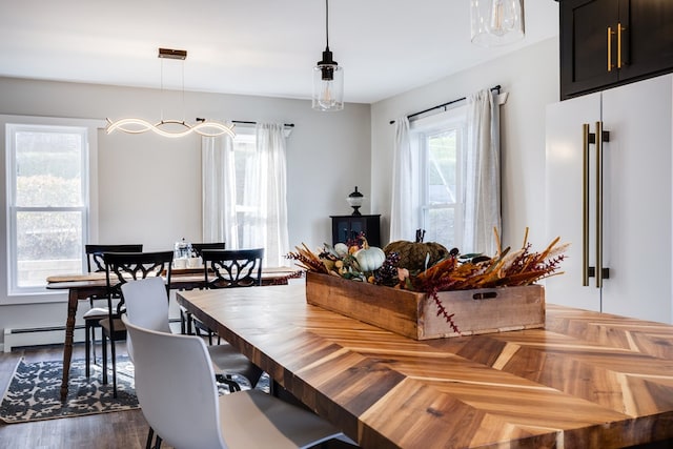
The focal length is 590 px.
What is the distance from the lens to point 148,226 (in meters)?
5.70

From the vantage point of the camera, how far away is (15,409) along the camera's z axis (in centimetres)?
352

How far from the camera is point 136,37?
4105 mm

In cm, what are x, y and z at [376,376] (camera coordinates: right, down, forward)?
(7, 27, 103)

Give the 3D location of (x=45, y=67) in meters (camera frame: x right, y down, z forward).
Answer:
(-2.44, -1.31, 4.93)

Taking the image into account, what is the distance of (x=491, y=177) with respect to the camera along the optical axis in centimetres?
462

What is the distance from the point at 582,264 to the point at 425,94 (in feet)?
9.93

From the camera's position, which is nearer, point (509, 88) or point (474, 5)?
point (474, 5)

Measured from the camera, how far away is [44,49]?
4.42 metres

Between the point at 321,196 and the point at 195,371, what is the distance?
530 centimetres

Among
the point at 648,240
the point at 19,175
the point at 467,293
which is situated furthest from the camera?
the point at 19,175

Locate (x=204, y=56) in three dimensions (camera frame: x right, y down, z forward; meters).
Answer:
(-1.04, -1.33, 4.64)

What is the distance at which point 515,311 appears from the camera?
147cm

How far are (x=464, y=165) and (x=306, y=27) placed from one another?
1.90m

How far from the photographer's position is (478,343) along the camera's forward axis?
4.28 feet

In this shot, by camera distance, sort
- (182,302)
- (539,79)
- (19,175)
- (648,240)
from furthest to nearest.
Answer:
1. (19,175)
2. (539,79)
3. (648,240)
4. (182,302)

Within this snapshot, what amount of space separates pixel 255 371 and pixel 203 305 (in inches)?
15.4

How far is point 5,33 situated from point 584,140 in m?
3.78

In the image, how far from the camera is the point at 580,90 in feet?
10.4

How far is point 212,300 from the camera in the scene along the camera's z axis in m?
2.12

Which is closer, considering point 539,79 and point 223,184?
point 539,79

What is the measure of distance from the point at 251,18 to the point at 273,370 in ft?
10.1

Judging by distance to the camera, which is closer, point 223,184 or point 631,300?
point 631,300
